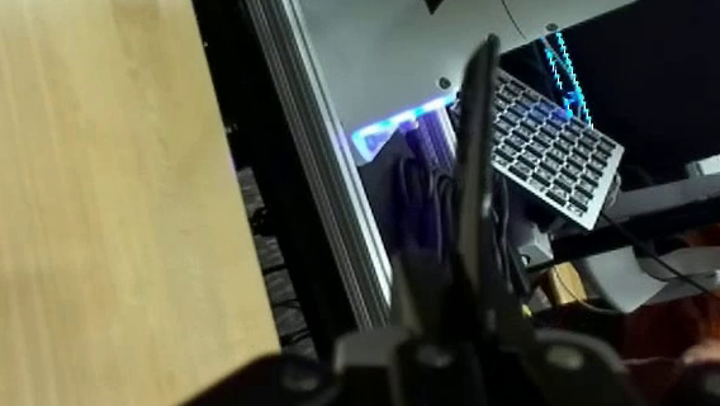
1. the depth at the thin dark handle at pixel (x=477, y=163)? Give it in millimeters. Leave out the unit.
158
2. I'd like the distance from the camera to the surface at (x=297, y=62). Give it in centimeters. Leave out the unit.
57.9
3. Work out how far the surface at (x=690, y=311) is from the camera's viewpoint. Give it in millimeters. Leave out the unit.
1241
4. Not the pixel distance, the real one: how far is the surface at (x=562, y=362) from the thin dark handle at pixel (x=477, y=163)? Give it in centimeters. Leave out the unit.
4.1
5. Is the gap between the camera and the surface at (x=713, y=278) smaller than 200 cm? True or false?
True.
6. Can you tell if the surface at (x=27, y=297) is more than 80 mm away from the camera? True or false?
True.
